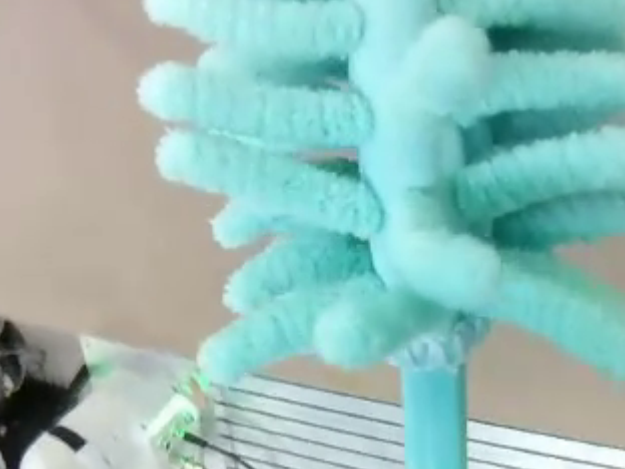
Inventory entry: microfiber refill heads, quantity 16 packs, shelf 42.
Need to know the nearer one: the teal duster at column 407, row 113 or the spot at column 31, row 185. the teal duster at column 407, row 113
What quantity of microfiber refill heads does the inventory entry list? 16 packs
Compute the depth of the spot at column 85, row 125 in camera coordinates. No need to be exact. about 739 mm
Estimate depth: the spot at column 509, row 441. No need to be exact. about 800 mm
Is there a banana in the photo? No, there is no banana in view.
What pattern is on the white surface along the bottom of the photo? Thin, dark parallel lines
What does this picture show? A close-up of a fuzzy, many-fingered object on a flat handle, in front of a tan surface, with a lined white surface and some clutter below.
At what distance from the camera does the spot at column 305, row 121 appear? No need to be exact. about 100 mm
